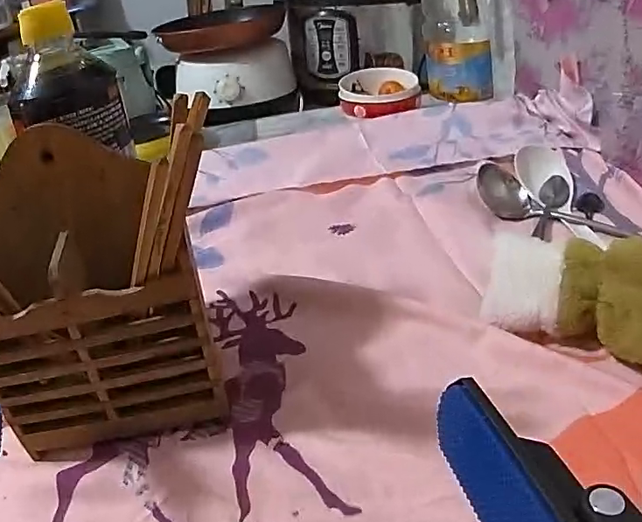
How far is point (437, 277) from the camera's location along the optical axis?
0.429 meters

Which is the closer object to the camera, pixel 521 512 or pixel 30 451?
pixel 521 512

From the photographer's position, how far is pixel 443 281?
1.398 feet

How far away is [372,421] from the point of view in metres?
0.316

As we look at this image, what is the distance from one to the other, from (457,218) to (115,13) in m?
2.236

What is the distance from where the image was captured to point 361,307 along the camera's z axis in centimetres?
40.2

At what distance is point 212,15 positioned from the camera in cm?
99.8

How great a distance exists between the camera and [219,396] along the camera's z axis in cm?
32.1

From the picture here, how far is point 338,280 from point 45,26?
0.290 m

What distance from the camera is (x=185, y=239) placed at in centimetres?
26.5

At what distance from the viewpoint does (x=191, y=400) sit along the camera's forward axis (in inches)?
12.56

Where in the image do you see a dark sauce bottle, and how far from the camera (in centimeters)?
(72, 87), 28.0 centimeters

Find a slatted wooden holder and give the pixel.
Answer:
(108, 366)

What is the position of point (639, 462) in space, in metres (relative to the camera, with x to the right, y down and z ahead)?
(0.188, 0.114, 0.254)

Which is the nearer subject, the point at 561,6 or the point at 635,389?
the point at 635,389

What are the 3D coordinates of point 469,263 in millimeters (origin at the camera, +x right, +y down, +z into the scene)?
(125, 3, 441)

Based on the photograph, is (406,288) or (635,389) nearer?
(635,389)

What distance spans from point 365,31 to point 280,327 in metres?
0.673

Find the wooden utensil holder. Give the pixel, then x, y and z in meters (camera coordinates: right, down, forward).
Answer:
(98, 305), at (-0.117, 0.025, 0.267)

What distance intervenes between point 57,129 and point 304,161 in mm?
399
